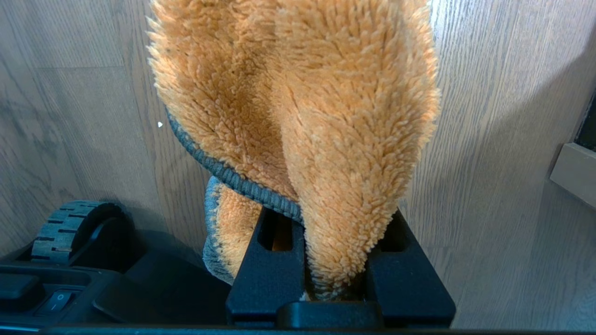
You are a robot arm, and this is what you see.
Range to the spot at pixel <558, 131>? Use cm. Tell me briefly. From where the picture was taken, the spot at pixel <558, 131> is about 42 cm away.
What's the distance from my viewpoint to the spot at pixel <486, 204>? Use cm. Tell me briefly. The spot at pixel <486, 204> has a depth from the camera of 47 cm.
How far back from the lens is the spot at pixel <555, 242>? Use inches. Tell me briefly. The spot at pixel <555, 242> has a depth from the camera of 20 in.
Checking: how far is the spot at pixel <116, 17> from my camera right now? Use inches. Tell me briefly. The spot at pixel <116, 17> has a depth from the camera of 15 in.
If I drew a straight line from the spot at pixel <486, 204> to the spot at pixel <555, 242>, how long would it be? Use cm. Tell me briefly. The distance from the spot at pixel <486, 204> to the spot at pixel <555, 242> is 17 cm.
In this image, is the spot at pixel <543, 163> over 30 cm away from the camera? yes
